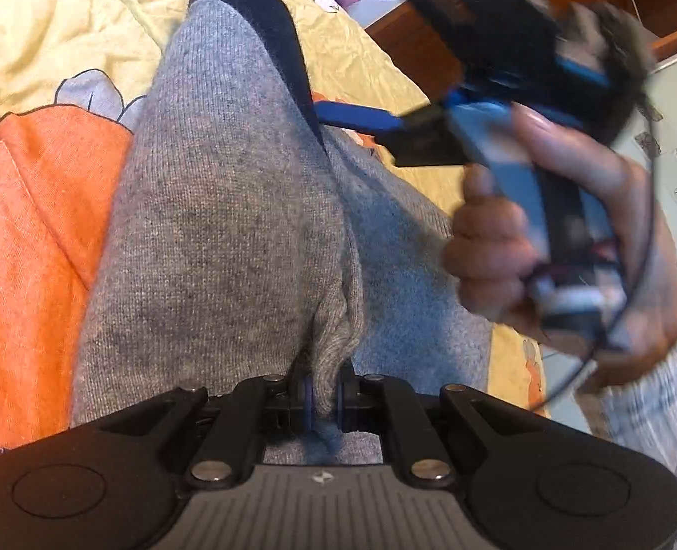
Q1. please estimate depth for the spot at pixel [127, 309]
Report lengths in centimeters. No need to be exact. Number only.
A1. 10

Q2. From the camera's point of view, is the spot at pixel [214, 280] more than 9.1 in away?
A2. no

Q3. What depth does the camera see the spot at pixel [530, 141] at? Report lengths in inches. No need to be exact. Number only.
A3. 5

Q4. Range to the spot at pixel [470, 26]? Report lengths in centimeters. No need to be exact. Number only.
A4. 14

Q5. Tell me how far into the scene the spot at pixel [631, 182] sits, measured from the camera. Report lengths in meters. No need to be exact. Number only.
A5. 0.13

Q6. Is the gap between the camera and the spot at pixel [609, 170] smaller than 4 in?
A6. no

